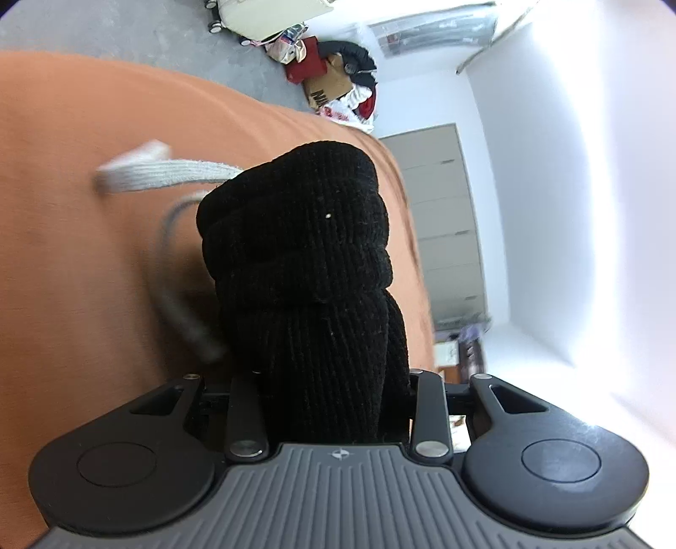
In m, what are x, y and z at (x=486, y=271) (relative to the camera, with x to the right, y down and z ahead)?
(1.759, -0.054, 3.586)

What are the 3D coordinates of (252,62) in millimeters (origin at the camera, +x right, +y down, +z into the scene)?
(-474, -1117, 1333)

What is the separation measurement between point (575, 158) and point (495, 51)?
1.37 metres

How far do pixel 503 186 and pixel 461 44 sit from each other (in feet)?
5.30

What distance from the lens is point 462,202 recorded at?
342.6 centimetres

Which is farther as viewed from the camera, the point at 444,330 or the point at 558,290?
the point at 444,330

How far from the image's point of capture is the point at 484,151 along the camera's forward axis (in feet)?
10.39

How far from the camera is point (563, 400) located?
2.14 m

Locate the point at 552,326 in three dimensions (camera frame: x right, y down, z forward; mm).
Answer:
(2191, 532, 2743)

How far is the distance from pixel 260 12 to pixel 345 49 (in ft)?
3.41

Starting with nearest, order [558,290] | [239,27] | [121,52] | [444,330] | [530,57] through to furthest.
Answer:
[121,52], [239,27], [530,57], [558,290], [444,330]

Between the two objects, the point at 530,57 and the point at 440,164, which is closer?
the point at 530,57

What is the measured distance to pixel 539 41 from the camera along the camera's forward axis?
1.64m

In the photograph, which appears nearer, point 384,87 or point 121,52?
point 121,52

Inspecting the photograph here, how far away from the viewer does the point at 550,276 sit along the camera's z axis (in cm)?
264.8

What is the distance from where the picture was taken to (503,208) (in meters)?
3.22

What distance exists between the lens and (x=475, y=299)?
3727mm

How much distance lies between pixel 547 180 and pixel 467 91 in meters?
1.48

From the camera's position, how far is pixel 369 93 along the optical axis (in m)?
2.27

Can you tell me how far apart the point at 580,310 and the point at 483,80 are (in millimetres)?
2533

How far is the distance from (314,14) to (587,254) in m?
2.59

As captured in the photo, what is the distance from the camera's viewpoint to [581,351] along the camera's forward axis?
2.30 metres

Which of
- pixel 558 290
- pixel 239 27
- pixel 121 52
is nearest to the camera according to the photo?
pixel 121 52
